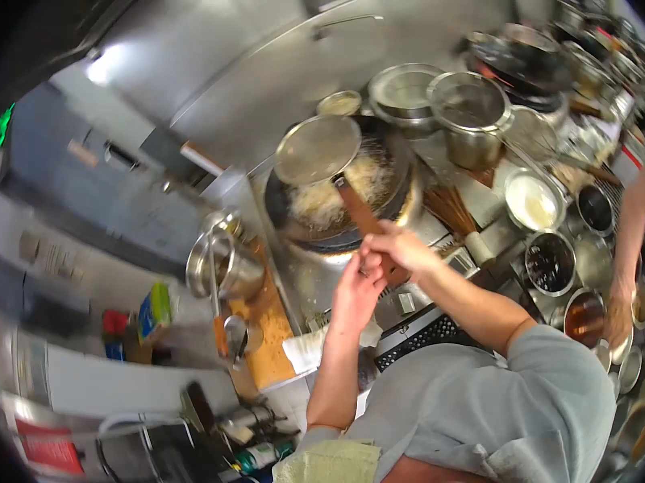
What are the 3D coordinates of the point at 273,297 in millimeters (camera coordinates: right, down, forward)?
(-161, 182, 789)

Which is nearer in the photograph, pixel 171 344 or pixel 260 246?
pixel 260 246

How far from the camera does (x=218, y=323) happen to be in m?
0.562

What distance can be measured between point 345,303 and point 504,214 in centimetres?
55.6

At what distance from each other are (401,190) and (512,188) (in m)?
0.314

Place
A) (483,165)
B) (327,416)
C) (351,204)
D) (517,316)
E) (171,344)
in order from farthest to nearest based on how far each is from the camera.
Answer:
(171,344) → (483,165) → (351,204) → (327,416) → (517,316)

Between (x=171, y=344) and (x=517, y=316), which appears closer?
(x=517, y=316)

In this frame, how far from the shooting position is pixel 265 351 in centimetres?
71.8

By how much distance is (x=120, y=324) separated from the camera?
1.442 metres

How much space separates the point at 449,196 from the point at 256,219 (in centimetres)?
71.3

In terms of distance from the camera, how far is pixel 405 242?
33.4 centimetres

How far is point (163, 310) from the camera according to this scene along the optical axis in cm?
143.0

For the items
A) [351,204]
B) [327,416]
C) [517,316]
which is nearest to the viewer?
[517,316]

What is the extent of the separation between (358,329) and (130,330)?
6.611ft

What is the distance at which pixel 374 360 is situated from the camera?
4.043 feet

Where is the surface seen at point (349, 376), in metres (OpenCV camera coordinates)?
(0.044, 0.231, 0.376)

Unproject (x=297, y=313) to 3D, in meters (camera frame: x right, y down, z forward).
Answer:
(-0.087, 0.247, 0.825)

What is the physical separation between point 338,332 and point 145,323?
1723 millimetres

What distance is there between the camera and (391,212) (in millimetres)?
656

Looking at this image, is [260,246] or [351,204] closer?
[351,204]

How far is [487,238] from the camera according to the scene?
55.6 centimetres

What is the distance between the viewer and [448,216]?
63.6cm

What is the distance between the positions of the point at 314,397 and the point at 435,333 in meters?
1.003
